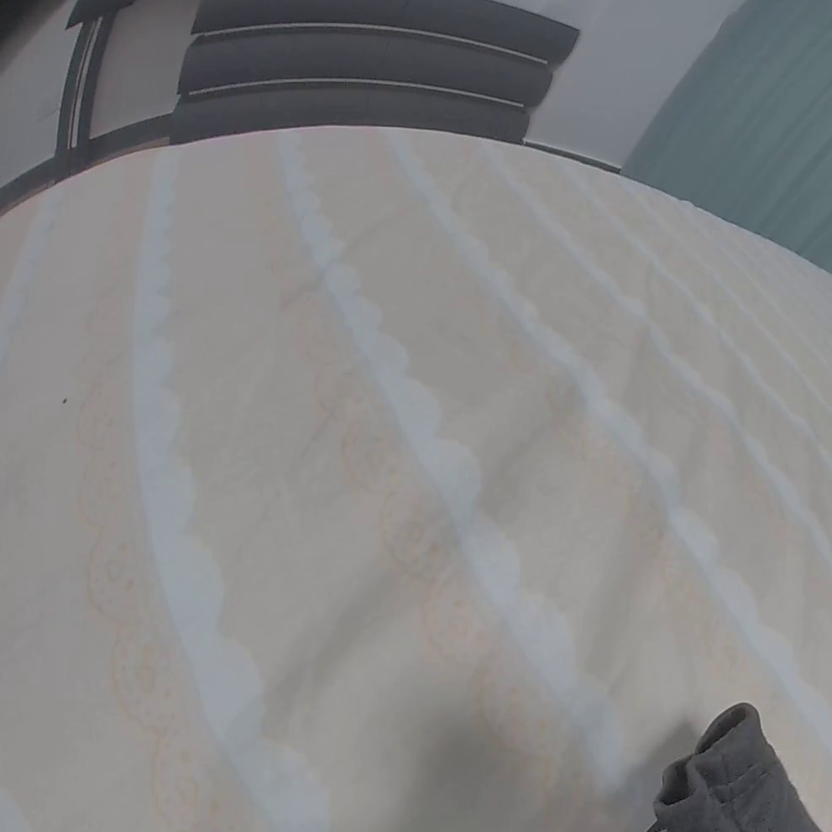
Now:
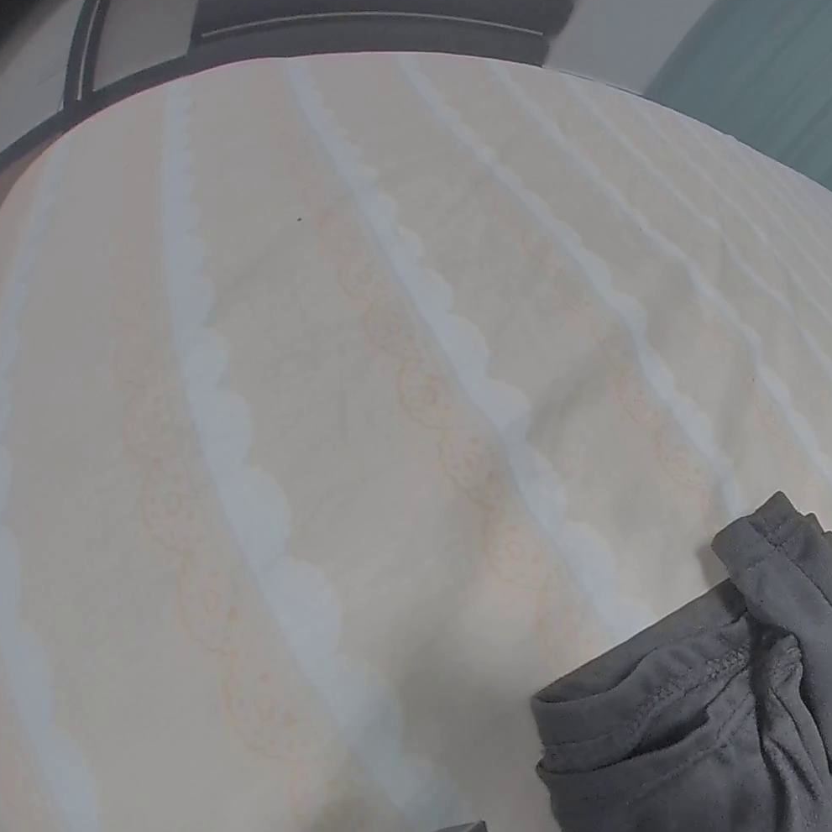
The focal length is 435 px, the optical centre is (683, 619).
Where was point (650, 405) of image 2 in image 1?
[471, 628]
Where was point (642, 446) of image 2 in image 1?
[449, 704]
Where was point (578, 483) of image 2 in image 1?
[342, 791]
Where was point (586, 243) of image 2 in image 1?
[424, 368]
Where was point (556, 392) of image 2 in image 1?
[318, 641]
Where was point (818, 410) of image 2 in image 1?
[762, 557]
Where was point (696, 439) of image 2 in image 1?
[546, 667]
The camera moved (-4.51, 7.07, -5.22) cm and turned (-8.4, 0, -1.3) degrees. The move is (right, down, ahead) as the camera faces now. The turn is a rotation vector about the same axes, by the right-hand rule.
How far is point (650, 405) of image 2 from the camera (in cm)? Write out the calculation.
Same point in image 1: (471, 628)
Lens distortion: too large to triangulate
Estimated depth ≈ 16.4 cm
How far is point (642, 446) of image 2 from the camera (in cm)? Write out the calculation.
Same point in image 1: (449, 704)
Lens distortion: too large to triangulate
Estimated depth ≈ 15.7 cm
